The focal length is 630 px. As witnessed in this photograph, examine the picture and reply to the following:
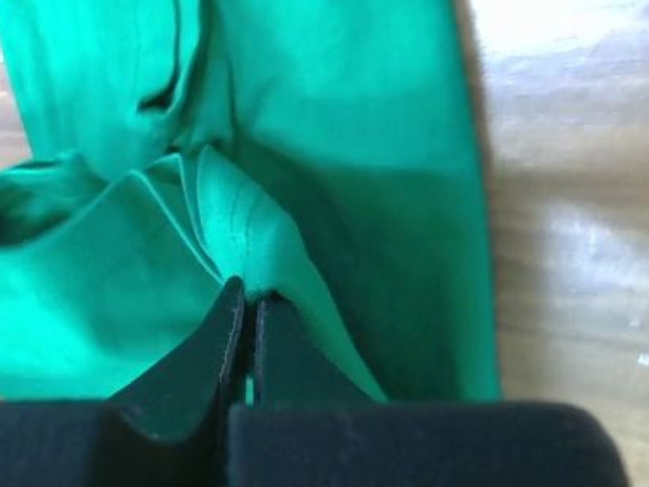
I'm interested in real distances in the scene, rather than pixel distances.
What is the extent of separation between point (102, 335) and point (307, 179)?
0.09m

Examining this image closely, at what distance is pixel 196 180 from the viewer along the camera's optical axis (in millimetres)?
189

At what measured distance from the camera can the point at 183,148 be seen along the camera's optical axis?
9.00 inches

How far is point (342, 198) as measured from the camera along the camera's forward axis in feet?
0.64

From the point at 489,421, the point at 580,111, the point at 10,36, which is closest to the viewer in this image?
the point at 489,421

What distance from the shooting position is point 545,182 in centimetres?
16.5

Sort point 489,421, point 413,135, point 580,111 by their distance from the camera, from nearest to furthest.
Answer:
1. point 489,421
2. point 580,111
3. point 413,135

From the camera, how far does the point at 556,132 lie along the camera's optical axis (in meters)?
0.16

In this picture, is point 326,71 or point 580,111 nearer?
point 580,111

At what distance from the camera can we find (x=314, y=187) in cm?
20.1

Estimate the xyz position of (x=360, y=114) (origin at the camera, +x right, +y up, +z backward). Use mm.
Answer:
(10, 37, -182)

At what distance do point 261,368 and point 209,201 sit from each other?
0.305 feet

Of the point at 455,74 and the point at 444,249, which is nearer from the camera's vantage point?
the point at 455,74

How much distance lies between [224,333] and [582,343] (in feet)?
0.36

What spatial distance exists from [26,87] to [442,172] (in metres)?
0.20

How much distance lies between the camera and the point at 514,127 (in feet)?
0.54

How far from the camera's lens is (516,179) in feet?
0.55

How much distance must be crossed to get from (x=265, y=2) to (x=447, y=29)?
0.06 m

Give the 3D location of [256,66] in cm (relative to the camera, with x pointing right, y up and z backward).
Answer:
(-2.2, 5.7, -19.8)

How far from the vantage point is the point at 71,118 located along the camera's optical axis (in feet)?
0.86

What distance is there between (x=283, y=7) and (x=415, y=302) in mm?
97

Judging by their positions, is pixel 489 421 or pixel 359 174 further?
pixel 359 174

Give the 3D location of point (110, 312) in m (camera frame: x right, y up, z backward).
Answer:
(-0.070, -0.023, -0.204)
